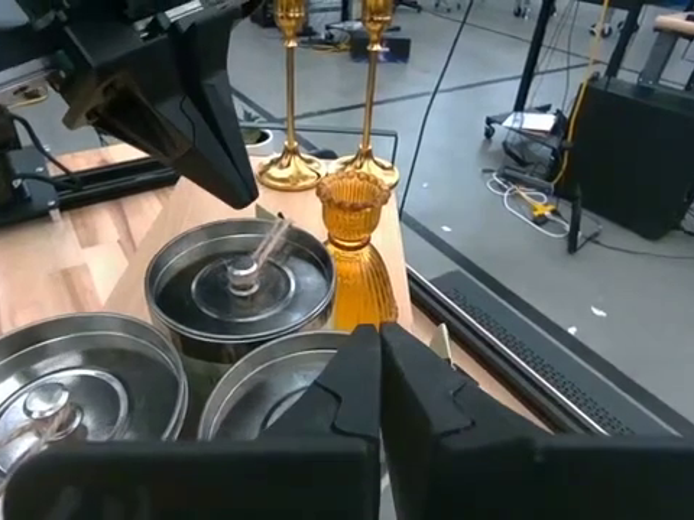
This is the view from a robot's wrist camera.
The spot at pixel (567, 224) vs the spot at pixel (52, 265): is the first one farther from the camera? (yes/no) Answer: Yes
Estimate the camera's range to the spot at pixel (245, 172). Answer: Roughly 0.7 ft.
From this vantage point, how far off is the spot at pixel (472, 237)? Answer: Approximately 6.9 ft.
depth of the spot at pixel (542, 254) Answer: Close to 6.6 ft.
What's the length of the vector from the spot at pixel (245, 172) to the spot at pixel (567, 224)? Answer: Looks like 7.4 ft.
